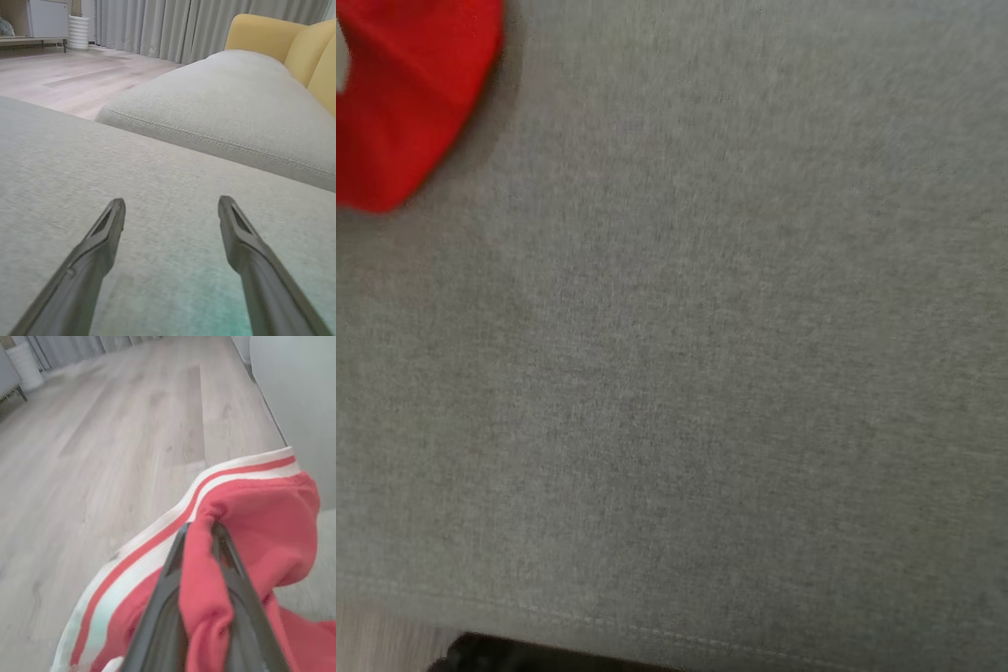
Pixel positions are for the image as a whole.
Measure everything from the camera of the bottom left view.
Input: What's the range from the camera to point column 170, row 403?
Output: 162.9 cm
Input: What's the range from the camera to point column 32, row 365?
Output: 277.9 cm
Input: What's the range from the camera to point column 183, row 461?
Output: 114.3 cm
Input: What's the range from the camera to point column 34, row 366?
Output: 281.2 cm
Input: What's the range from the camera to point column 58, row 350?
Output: 333.3 cm
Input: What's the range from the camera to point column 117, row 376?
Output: 240.7 cm
